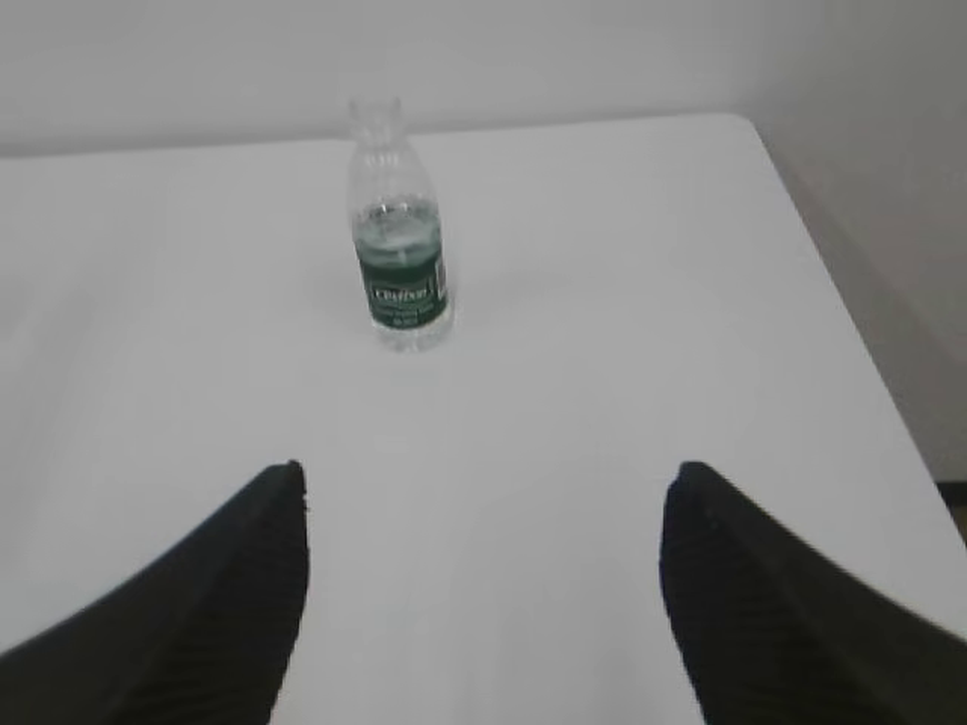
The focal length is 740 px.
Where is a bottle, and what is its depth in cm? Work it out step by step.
Position in the image: (401, 227)
Edge pixels: (351, 230), (440, 217)
Size in pixels = √((440 - 351)² + (230 - 217)²) = 90 px
Physical size ≈ 5.5 cm
Distance = focal length × physical size / size in pixels = 740 × 5.5 / 90 = 45.2 cm
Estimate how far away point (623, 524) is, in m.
0.412
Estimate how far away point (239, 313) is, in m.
0.553
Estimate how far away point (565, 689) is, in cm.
35.0
